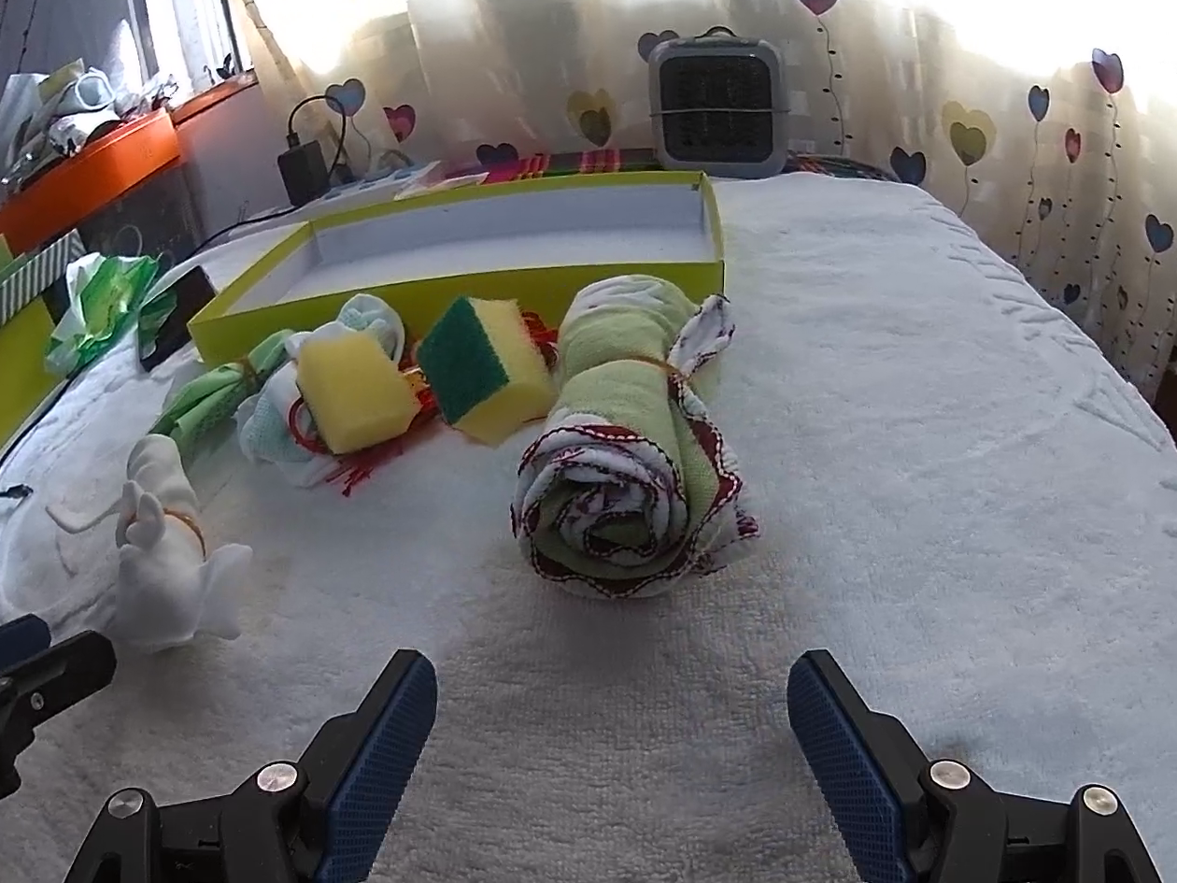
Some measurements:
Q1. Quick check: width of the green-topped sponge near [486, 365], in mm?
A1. 36 millimetres

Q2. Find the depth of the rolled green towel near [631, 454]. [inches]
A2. 4.8 inches

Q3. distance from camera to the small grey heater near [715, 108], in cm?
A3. 39.0 centimetres

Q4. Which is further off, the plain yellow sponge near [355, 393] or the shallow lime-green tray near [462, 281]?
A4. The shallow lime-green tray

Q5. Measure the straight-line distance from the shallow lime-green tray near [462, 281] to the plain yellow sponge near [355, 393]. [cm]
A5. 7.7 centimetres

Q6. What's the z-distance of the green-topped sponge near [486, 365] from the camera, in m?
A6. 0.168 metres

